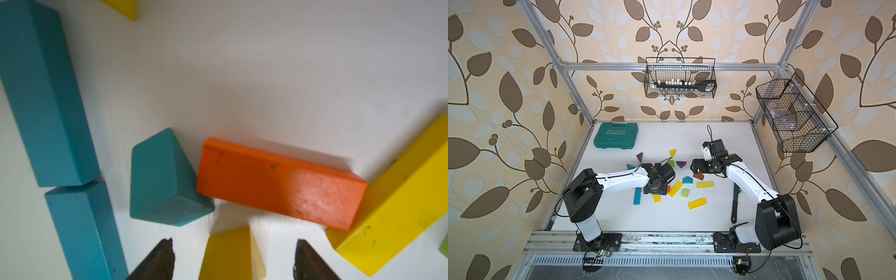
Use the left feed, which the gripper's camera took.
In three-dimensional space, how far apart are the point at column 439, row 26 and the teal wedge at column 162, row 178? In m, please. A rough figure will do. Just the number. 0.15
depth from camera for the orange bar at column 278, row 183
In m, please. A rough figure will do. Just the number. 0.09
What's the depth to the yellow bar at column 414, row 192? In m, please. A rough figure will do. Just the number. 0.09
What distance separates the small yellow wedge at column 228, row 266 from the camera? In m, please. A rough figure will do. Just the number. 0.09
